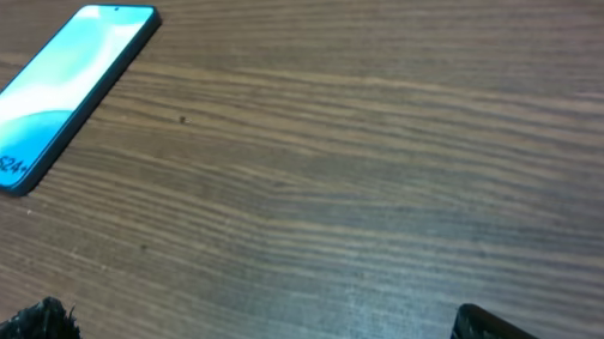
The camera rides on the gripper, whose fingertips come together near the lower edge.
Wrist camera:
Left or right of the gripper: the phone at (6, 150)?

Left, as far as I can tell.

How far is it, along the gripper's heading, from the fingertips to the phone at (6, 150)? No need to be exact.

0.14m along the approach axis.

